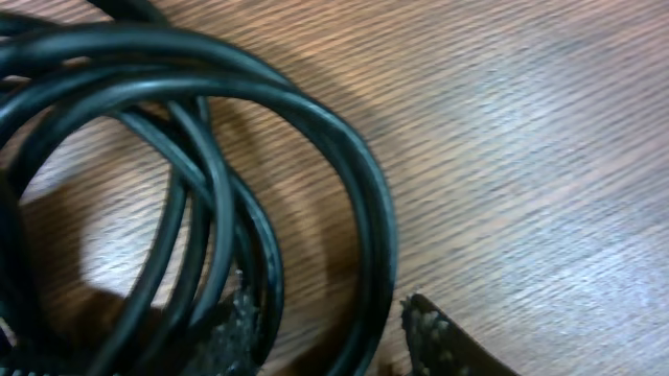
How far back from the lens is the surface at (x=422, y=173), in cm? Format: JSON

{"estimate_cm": 11.1}

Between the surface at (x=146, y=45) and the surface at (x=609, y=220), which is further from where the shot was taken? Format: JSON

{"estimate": "surface at (x=609, y=220)"}

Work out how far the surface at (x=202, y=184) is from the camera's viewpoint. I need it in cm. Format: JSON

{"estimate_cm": 8.9}

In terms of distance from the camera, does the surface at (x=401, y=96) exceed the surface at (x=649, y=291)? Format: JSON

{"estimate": false}

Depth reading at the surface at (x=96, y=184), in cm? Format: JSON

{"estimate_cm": 9.6}

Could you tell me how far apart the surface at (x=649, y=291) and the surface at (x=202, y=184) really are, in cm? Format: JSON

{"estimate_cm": 16.6}

